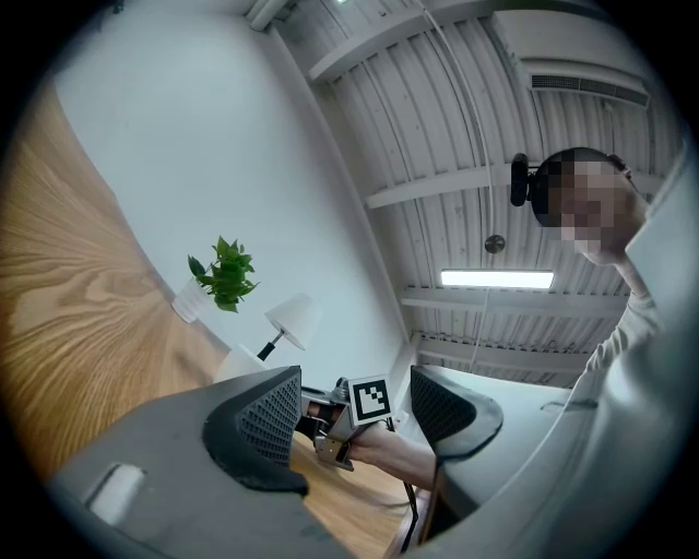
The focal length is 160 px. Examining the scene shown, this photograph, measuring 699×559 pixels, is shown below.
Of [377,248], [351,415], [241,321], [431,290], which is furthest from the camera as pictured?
[431,290]

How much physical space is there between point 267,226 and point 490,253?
258.1cm

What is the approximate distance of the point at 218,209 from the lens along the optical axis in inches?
36.51

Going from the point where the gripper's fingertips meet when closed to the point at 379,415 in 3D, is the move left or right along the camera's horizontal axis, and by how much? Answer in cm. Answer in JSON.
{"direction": "right", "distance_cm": 3.5}

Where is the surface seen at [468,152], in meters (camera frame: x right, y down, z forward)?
(1.219, -1.333, 1.251)

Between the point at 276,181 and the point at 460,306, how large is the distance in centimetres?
284.9

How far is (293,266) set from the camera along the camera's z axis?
55.44 inches

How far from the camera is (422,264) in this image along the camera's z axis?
2483 millimetres

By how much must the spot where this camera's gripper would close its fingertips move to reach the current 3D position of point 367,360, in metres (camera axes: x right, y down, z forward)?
(0.235, 1.159, 2.193)

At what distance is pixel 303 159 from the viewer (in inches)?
54.56

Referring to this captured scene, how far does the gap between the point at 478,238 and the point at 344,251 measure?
67.62 inches

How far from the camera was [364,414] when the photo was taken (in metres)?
0.20

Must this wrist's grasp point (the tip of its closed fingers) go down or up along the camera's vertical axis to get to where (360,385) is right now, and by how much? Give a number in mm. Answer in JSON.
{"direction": "down", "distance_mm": 113}

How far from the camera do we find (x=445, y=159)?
4.696ft

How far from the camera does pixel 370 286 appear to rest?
2298mm

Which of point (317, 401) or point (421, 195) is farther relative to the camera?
point (421, 195)

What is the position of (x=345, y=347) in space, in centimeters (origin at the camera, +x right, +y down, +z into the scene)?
(-6.8, 84.2, 194.4)

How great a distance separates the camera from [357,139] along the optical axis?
1.72m

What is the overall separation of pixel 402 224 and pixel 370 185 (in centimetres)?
70.0

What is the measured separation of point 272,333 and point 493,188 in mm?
2628

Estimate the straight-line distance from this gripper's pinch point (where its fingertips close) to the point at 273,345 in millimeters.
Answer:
610

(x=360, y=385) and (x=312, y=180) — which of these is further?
(x=312, y=180)

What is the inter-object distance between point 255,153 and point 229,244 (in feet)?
2.59

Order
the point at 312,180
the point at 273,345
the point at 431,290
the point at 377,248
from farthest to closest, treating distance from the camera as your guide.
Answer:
the point at 431,290, the point at 377,248, the point at 312,180, the point at 273,345

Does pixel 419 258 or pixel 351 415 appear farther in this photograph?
pixel 419 258

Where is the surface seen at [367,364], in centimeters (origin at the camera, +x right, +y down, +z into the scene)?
(24.5, 126.9, 230.6)

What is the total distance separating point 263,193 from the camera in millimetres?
1159
